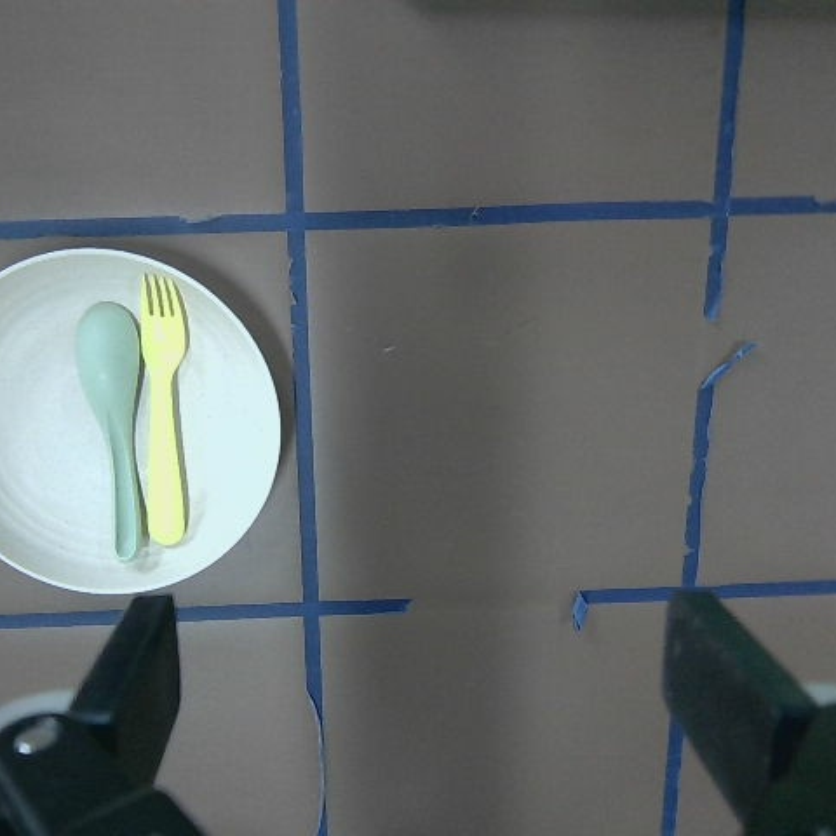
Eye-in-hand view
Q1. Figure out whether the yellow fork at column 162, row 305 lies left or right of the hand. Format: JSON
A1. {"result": "left"}

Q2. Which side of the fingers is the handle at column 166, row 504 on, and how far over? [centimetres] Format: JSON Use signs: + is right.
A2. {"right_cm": -13.2}

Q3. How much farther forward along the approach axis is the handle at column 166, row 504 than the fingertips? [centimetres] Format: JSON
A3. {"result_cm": 30.3}

